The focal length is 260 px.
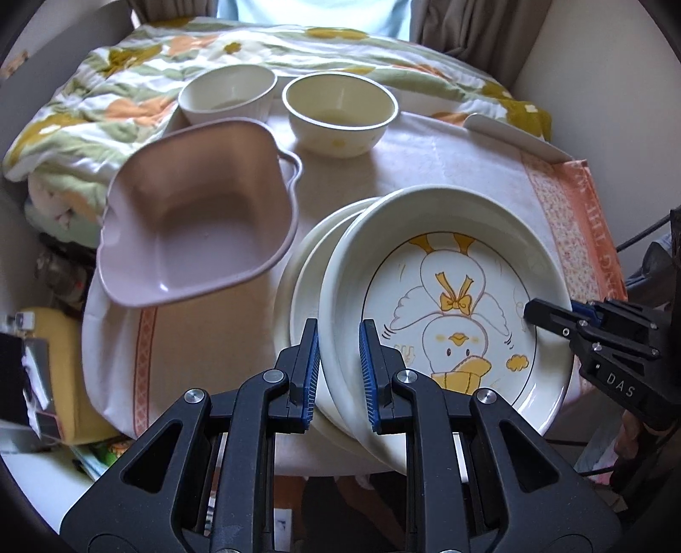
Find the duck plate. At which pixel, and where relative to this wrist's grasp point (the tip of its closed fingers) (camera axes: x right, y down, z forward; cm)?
(447, 298), offset (6.5, -1.3, 1.8)

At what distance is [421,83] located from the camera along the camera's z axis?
0.64 m

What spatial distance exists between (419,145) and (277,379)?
0.34 meters

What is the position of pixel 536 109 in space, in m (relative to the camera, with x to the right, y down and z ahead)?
(0.782, -0.613, 0.697)

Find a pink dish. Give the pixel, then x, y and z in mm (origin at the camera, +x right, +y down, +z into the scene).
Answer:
[196,221], at (-145, -40, 232)

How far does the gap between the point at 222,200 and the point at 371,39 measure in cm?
114.7

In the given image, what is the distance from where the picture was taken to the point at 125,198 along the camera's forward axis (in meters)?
0.18

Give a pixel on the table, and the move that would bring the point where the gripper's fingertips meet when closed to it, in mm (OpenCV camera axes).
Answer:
(426,162), offset (112, -165, 185)

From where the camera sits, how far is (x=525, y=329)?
144mm

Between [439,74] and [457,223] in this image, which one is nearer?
[457,223]

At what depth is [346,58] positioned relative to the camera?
0.77 meters

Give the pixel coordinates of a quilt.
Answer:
(128, 77)

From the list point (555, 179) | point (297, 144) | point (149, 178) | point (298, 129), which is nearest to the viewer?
point (149, 178)

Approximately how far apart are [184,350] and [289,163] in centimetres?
18.0

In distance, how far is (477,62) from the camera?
1066mm

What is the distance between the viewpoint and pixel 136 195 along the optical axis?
18.9 cm

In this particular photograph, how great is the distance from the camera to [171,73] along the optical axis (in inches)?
24.12

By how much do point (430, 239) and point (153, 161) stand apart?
0.25 meters

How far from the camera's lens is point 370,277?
0.15 m

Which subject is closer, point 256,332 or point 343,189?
point 256,332

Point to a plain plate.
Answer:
[304,272]

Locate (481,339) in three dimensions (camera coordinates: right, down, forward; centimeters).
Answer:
(8.7, 4.8, 14.2)
